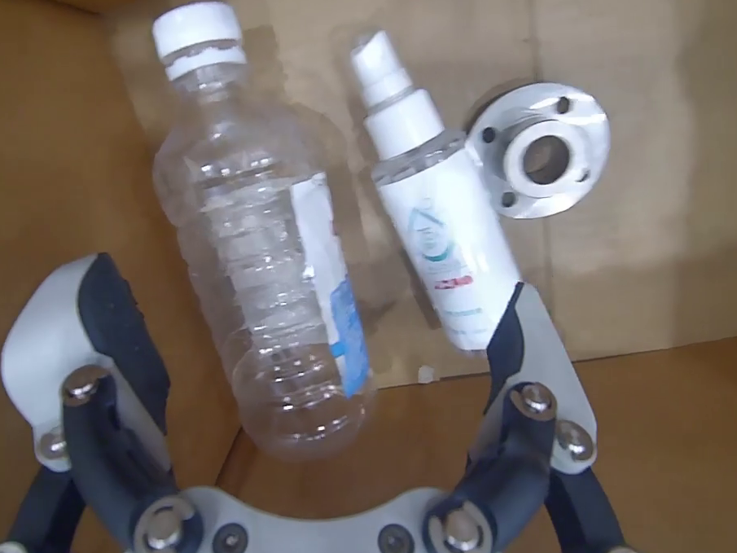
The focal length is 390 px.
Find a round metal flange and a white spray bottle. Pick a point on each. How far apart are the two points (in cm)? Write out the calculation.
Round metal flange: at (538, 142), depth ≈ 15.7 cm
White spray bottle: at (426, 178), depth ≈ 14.4 cm
Offset across the image ≈ 5.4 cm
Depth offset = 15.7 - 14.4 = 1.3 cm
Straight-line distance = √(offset across the image² + depth offset²) = √(5.4² + 1.3²) = 5.6 cm
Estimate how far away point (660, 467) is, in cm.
14.0
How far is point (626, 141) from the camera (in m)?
0.161
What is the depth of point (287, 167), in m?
0.139
